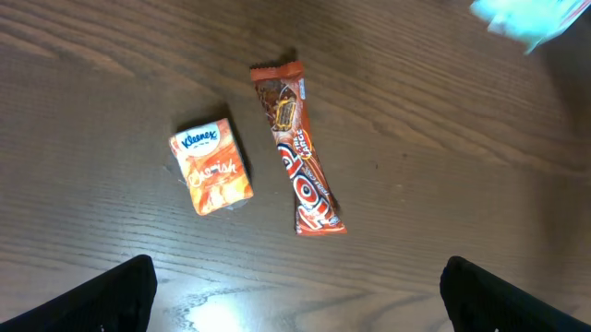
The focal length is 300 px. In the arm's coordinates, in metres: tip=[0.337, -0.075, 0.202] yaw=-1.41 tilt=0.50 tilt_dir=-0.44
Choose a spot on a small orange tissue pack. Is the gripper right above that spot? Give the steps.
Small orange tissue pack: at (204, 147)
Spot straight below the gripper: (237, 195)
Error right in the image ~ -0.027 m
Error up in the image ~ 0.043 m
Image right, in the arm's axes = (cos(yaw), sin(yaw)) = (cos(-1.41), sin(-1.41)) = (0.160, -0.987)
Image up, in the arm's axes = (-sin(yaw), cos(yaw)) = (0.987, 0.160)
Move = error right * image right + error up * image up = -0.027 * (0.160, -0.987) + 0.043 * (0.987, 0.160) = (0.038, 0.034) m
New position = tip + move = (0.337, -0.075) + (0.038, 0.034) = (0.375, -0.041) m
Distance to move = sqrt(0.038**2 + 0.034**2) = 0.051 m
Lined up (within 0.02 m)? 0.051 >= 0.02, so no
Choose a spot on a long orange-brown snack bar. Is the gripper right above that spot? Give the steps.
Long orange-brown snack bar: at (278, 81)
Spot straight below the gripper: (237, 195)
Error right in the image ~ 0.039 m
Error up in the image ~ 0.104 m
Image right, in the arm's axes = (cos(yaw), sin(yaw)) = (cos(-1.41), sin(-1.41)) = (0.160, -0.987)
Image up, in the arm's axes = (-sin(yaw), cos(yaw)) = (0.987, 0.160)
Move = error right * image right + error up * image up = 0.039 * (0.160, -0.987) + 0.104 * (0.987, 0.160) = (0.109, -0.022) m
New position = tip + move = (0.337, -0.075) + (0.109, -0.022) = (0.446, -0.097) m
Distance to move = sqrt(0.109**2 + (-0.022)**2) = 0.111 m
Lined up (within 0.02 m)? 0.111 >= 0.02, so no
